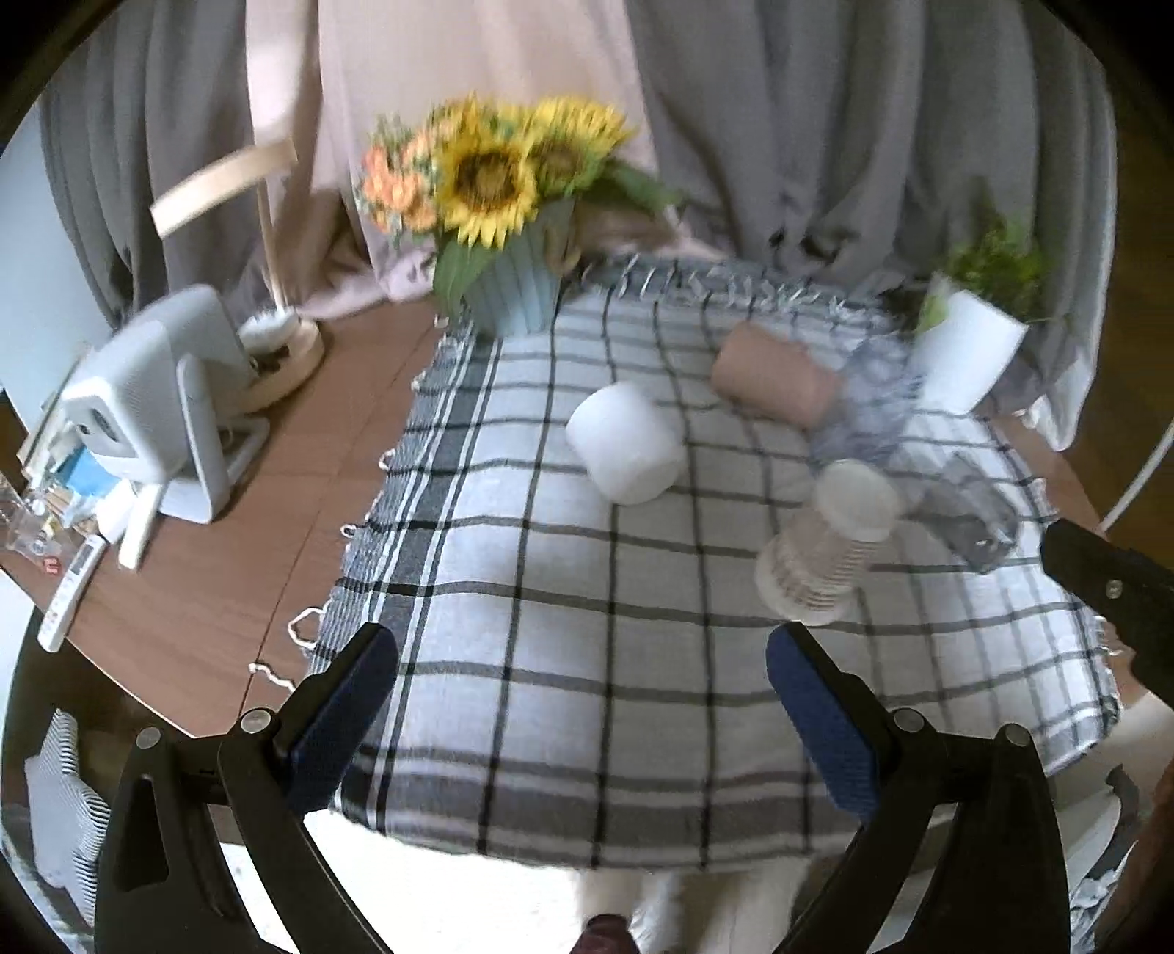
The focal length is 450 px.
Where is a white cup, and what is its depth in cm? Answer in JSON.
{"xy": [629, 448], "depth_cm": 28.9}
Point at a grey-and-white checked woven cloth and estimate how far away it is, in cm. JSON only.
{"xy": [580, 707], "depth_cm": 23.2}
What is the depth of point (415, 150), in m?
0.263
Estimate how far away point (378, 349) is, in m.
0.487
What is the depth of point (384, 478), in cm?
34.8
